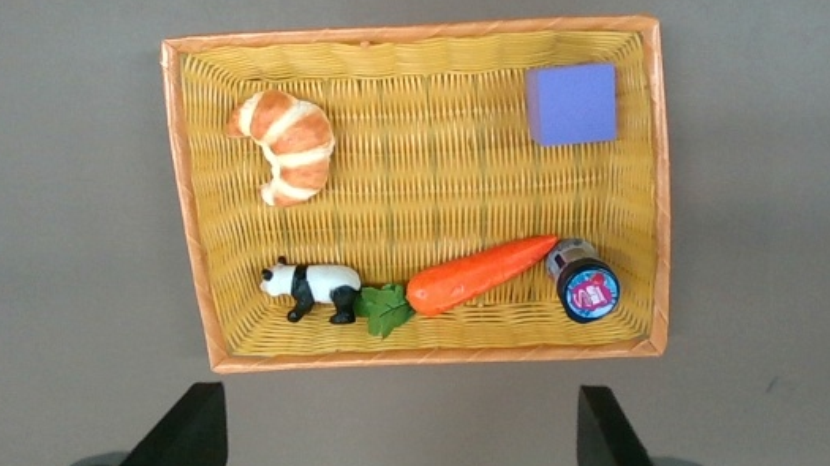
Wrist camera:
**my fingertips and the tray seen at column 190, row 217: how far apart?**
15.5 in.

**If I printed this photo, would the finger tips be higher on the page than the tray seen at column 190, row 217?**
No.

